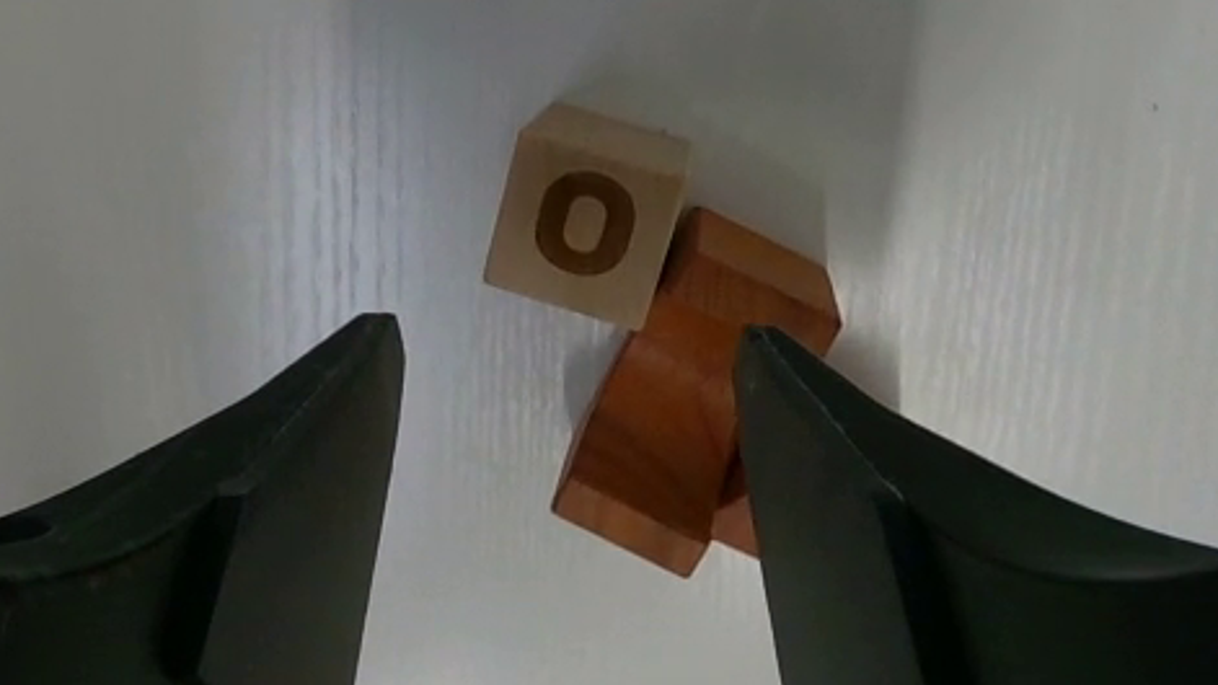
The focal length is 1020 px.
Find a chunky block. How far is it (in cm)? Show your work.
Location: (596, 182)
Endpoints: (559, 307), (614, 121)
Size in pixels = √((614 − 559)² + (307 − 121)²) = 194 px
Real size ≈ 3.6 cm
Distance = focal length × real size / size in pixels = 1020 × 3.6 / 194 = 18.9 cm
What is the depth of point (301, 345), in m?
0.22
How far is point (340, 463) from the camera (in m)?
0.12
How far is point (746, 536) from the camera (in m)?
0.20
